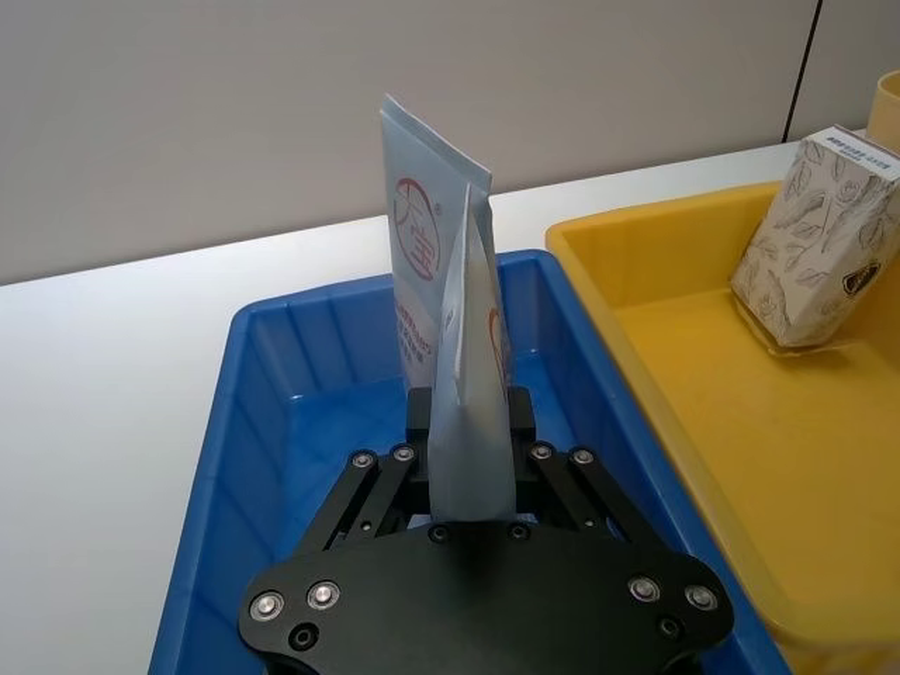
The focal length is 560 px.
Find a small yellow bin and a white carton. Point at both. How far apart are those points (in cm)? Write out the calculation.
Small yellow bin: at (782, 446), depth ≈ 28.0 cm
White carton: at (826, 239), depth ≈ 28.7 cm
Gap across the image ≈ 11.0 cm
Depth gap = 28.7 − 28.0 = 0.7 cm
Straight-line distance = √(gap across the image² + depth gap²) = √(11.0² + 0.7²) = 11.0 cm
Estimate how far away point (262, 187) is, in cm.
46.6
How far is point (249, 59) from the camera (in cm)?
40.0
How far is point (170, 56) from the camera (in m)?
0.387
